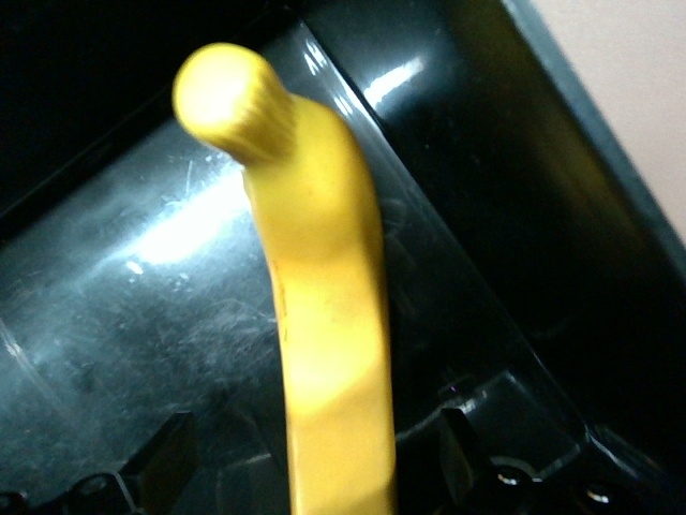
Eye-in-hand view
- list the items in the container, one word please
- banana
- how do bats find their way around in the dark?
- many bats use echolocation, making sounds and listening for the echoes.
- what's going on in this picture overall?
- a yellow banana-shaped object with a rounded stem end is in a shiny black plastic bin with a scuffed bottom. dark gripper parts poke in along the bottom edge, and a pale pinkish surface shows in the top right corner.
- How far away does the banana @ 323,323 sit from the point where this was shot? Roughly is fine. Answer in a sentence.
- The distance from the camera to the banana @ 323,323 is 129 millimeters.
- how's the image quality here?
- a bit blurry, with bright glare
